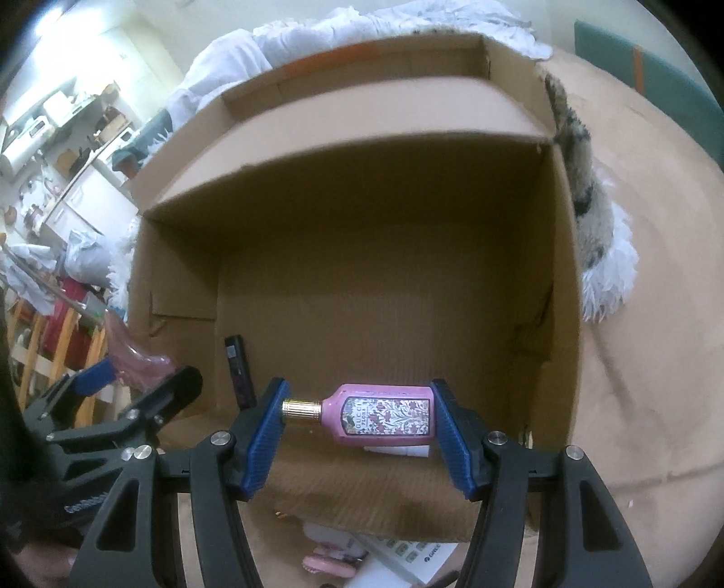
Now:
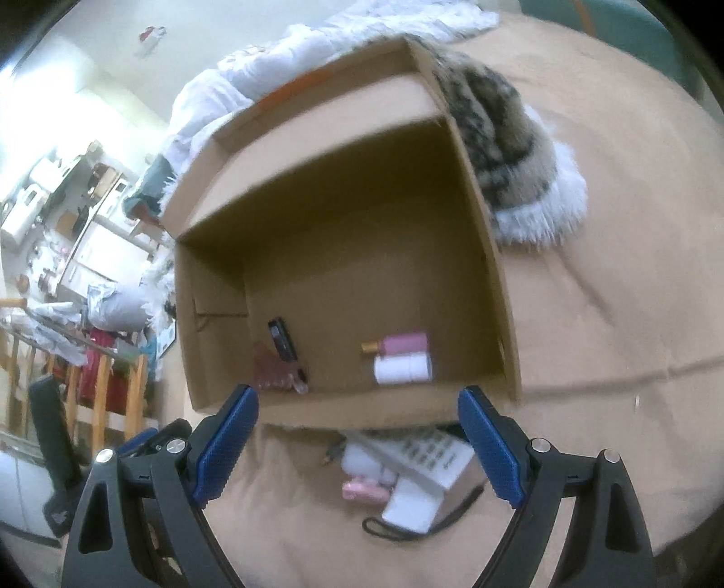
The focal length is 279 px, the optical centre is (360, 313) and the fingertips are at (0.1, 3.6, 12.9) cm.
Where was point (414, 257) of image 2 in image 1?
[433, 303]
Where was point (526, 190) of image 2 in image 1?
[581, 251]
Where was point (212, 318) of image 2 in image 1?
[171, 320]
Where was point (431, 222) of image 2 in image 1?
[466, 264]
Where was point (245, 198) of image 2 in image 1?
[236, 179]
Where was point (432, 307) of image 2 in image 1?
[442, 371]
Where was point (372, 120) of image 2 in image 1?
[428, 120]
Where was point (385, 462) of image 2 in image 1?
[354, 538]
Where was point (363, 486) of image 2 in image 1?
[326, 563]
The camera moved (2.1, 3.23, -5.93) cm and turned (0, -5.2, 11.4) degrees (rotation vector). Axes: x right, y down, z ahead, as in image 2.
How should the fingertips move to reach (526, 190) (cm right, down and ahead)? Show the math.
In image 1: (581, 251)
Lens distortion: too large to triangulate
Estimated depth ≈ 21.5 cm
Right of the camera ≈ 16.1 cm
Down from the camera ≈ -11.9 cm
Offset = (right, down, depth) − fingertips = (16.1, -11.9, 21.5) − (0.1, 3.6, 12.9) = (16.0, -15.5, 8.6) cm
Is that point where the fingertips would close? no
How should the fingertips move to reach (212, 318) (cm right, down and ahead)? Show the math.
In image 1: (171, 320)
Lens distortion: too large to triangulate
Estimated depth ≈ 28.2 cm
Right of the camera ≈ -16.6 cm
Down from the camera ≈ 0.5 cm
Offset = (right, down, depth) − fingertips = (-16.6, 0.5, 28.2) − (0.1, 3.6, 12.9) = (-16.7, -3.1, 15.3) cm
Is that point where the fingertips would close? no
